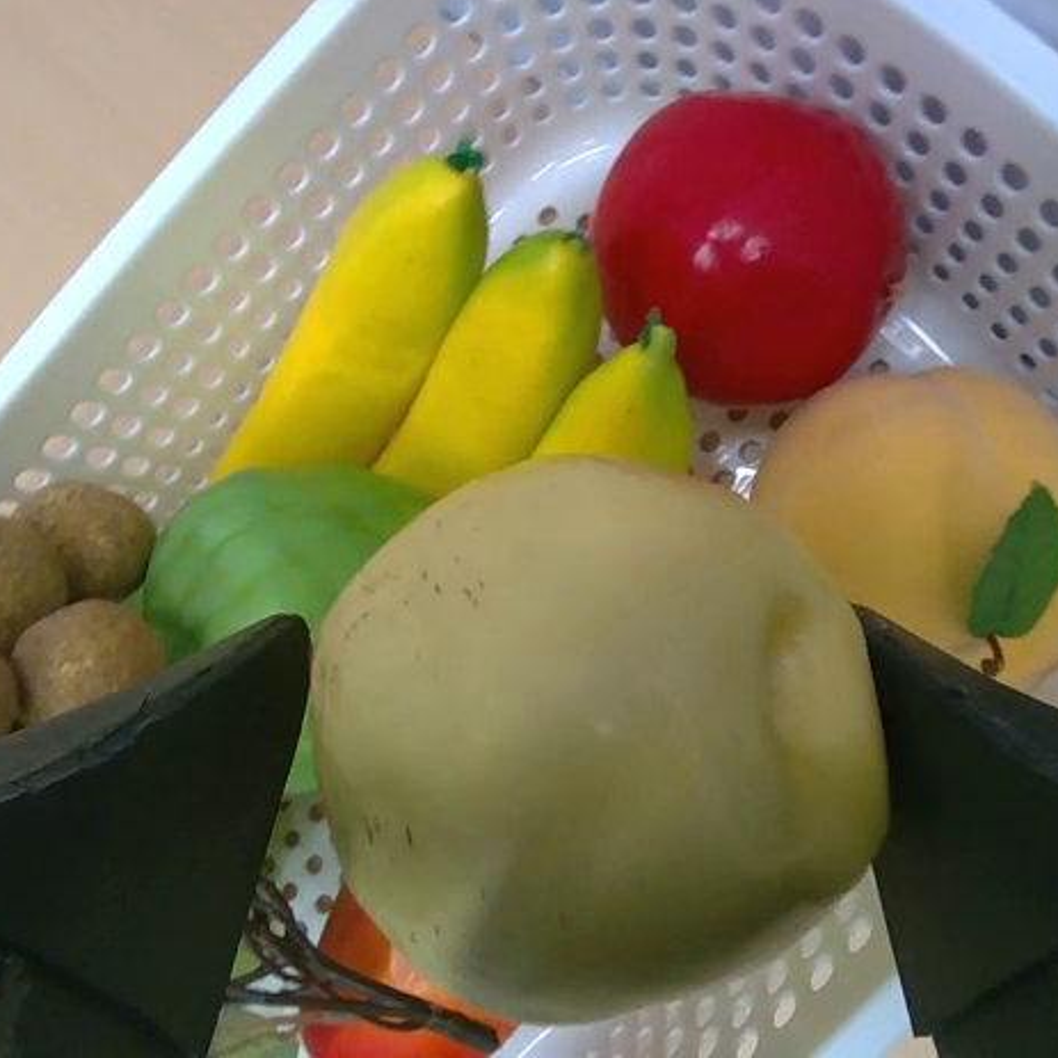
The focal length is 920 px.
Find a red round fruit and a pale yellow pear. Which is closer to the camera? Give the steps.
Red round fruit: pixel (752, 241), depth ≈ 19.7 cm
Pale yellow pear: pixel (595, 624), depth ≈ 9.9 cm
Compare the depths: 9.9 < 19.7
Closer to the camera: pale yellow pear
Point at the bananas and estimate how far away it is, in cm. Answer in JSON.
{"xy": [437, 330], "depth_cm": 19.5}
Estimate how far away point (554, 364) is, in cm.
18.6
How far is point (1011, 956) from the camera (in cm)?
8.6
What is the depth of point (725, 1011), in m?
0.201
